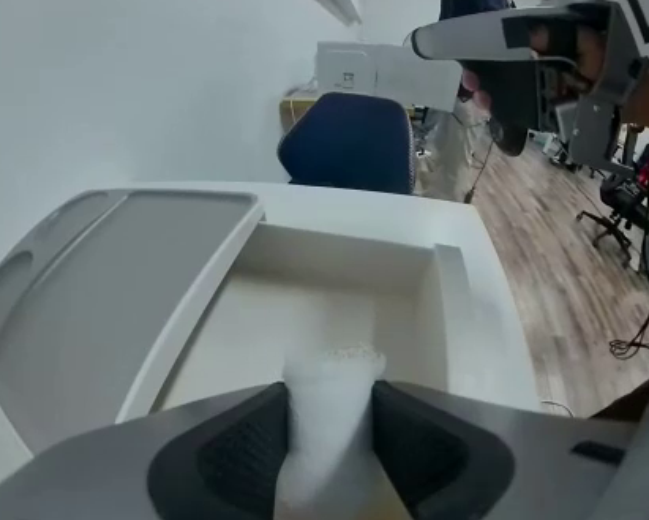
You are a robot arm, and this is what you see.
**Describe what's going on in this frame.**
A gripper with black fingertips is holding something whitish and translucent over a white table. An open, shallow white container sits in front of it with a grey panel leaning on its left side. Behind the table there's a room with a wood-look floor and some office furniture, and a hand and another device show at the top right.

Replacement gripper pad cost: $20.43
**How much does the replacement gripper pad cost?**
The replacement gripper pad costs $20.43.

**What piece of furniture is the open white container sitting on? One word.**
Table

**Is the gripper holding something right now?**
Yes, something whitish.

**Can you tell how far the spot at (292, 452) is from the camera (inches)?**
3.2 inches

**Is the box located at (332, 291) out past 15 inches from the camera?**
Nope

